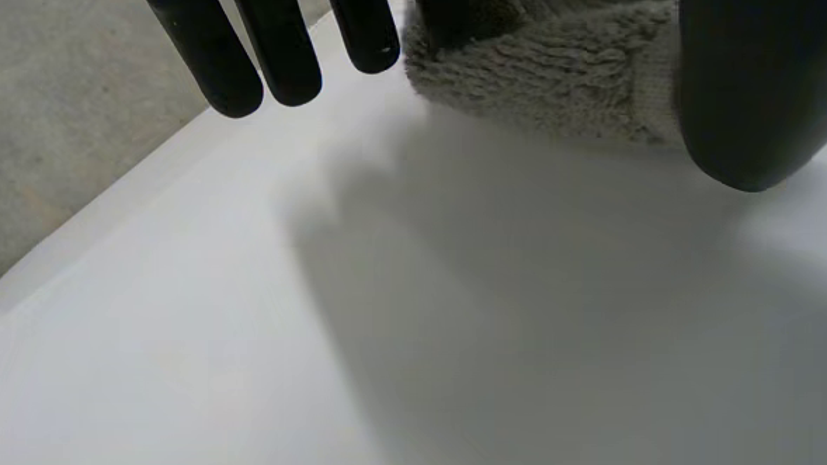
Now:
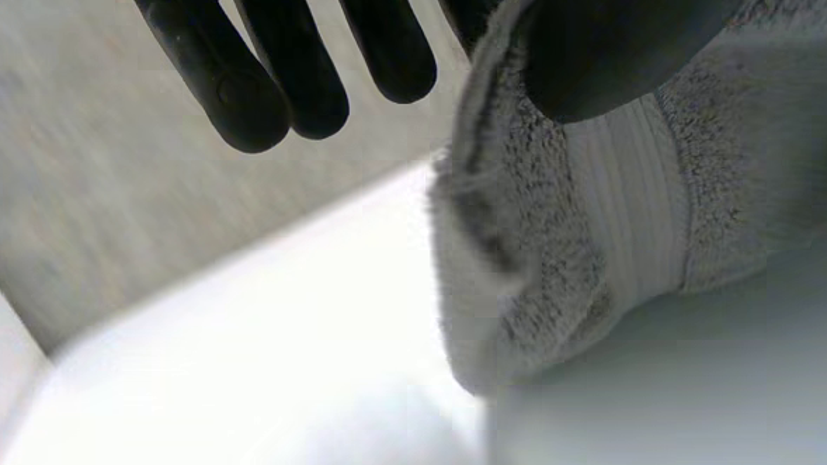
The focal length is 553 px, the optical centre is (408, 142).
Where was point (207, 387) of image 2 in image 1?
[118, 288]
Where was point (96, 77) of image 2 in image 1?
out of view
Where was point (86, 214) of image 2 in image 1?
out of view
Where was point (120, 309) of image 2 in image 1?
[55, 224]
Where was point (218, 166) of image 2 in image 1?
[121, 15]
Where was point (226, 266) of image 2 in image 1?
[171, 143]
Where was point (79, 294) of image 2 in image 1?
out of view
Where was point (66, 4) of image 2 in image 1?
out of view
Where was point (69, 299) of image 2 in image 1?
out of view
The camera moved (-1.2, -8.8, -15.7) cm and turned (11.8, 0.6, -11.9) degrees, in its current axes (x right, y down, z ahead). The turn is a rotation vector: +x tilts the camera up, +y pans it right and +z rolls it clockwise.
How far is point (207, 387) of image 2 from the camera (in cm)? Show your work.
In image 1: (118, 288)
Lens distortion: small
Without the rotation = (118, 288) rotated by (-11.8, -0.6, 11.9) degrees = (52, 348)
Shift in x = 52 - 207 = -155 px
Pixels from centre = 52 - 408 = -356 px
Depth = (focal length * move right - pixels from centre * move ahead) / shift = (553 * (-1.2) - (-356) * (-15.7)) / (-155) = (-663.6 - 5589.2) / (-155) = -6252.8 / (-155) = 40.3 cm
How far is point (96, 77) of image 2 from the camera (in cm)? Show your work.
In image 1: out of view, so can't triangulate
Depth by eye ~ 59.0 cm
